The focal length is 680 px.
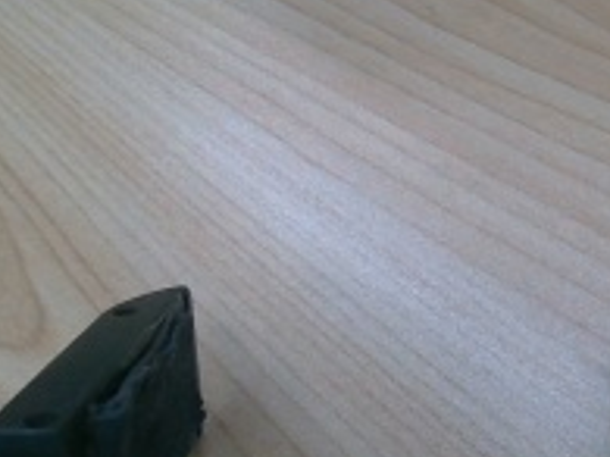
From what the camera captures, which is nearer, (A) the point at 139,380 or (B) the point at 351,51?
(A) the point at 139,380

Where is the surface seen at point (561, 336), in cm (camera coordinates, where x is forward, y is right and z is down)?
(10.4, 4.1, 1.7)

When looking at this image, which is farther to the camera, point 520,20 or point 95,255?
point 520,20

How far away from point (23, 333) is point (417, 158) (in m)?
0.074

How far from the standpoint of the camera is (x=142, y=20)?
15.5 cm

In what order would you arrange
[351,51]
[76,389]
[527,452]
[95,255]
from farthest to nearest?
[351,51] → [95,255] → [527,452] → [76,389]

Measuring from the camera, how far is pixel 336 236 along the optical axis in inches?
4.70

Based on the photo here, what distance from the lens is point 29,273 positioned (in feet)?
0.400

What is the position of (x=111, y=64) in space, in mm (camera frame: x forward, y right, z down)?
(149, -39, -33)

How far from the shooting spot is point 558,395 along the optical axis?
0.099m

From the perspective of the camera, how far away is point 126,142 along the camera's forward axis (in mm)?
136

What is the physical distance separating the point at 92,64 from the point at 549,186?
96mm

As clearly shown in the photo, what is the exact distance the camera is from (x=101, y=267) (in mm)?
121

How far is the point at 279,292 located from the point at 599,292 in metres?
0.053

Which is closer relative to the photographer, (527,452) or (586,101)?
(527,452)

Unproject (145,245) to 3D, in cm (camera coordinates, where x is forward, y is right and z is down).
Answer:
(12.3, -2.7, 0.3)

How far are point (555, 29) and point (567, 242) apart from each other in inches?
2.13

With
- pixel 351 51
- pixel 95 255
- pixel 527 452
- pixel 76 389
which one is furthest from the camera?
pixel 351 51

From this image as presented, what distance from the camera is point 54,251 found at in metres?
0.124

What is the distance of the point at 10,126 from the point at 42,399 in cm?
8.8

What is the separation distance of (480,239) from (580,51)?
52 millimetres

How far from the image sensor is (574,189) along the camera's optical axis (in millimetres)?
120

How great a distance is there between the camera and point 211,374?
108mm
